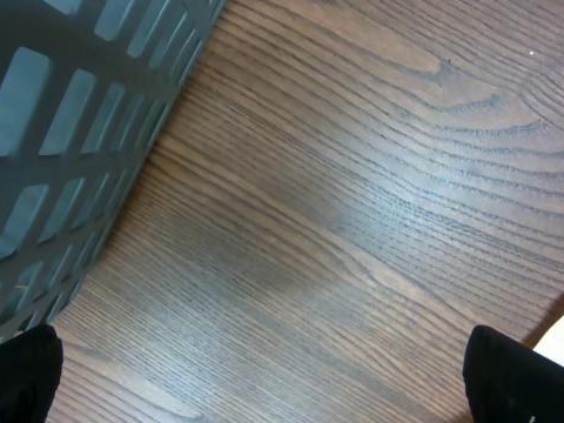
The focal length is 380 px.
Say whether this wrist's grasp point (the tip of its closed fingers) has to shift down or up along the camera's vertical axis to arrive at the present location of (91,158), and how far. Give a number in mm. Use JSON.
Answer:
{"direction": "up", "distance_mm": 54}

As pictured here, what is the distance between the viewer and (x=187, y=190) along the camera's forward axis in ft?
0.819

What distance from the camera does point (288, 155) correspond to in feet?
0.802

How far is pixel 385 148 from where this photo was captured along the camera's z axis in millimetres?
242

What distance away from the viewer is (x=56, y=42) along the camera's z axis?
0.086m

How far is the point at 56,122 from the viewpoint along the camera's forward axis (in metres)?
0.104

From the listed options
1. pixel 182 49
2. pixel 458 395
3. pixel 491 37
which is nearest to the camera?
pixel 182 49

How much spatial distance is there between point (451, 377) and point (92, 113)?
0.867 feet

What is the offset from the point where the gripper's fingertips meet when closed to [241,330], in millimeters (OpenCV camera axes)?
(-21, 48, 166)

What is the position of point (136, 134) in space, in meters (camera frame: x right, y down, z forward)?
(-0.068, -0.036, 0.175)

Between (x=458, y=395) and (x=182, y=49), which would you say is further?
(x=458, y=395)

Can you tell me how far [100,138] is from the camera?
138 millimetres

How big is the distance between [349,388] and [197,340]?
109 mm

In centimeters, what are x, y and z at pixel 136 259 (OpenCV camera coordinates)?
(-10.0, 3.3, 25.7)

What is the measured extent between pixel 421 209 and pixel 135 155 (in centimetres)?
17.4

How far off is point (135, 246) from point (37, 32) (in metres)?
0.195

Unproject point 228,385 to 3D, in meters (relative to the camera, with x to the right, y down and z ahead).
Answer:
(-0.038, 0.123, 0.266)

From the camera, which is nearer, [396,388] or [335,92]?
[335,92]

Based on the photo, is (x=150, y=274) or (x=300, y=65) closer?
(x=300, y=65)

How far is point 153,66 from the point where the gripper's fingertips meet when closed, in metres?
0.117

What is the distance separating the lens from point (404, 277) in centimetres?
25.2

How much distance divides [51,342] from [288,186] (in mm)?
176

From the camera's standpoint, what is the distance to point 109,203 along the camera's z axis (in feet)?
0.639

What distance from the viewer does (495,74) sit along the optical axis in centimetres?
23.4

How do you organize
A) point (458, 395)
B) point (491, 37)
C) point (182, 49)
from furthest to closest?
point (458, 395)
point (491, 37)
point (182, 49)

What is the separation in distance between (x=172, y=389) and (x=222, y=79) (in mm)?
218

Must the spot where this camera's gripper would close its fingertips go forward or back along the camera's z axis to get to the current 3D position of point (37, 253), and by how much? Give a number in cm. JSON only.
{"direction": "forward", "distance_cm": 4.4}
